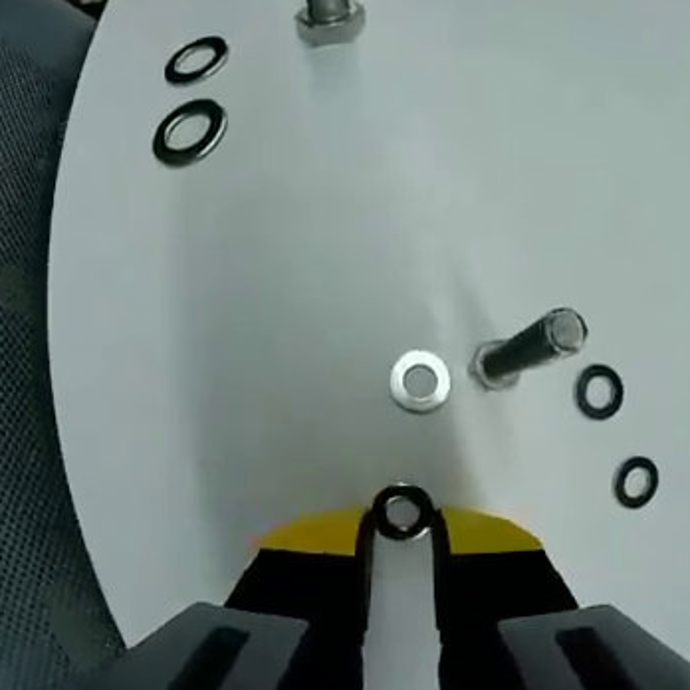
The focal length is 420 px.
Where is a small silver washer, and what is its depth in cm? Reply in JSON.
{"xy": [415, 359], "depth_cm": 13.6}
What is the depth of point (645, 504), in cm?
12.3
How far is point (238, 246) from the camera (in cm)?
14.5
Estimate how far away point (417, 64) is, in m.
0.16
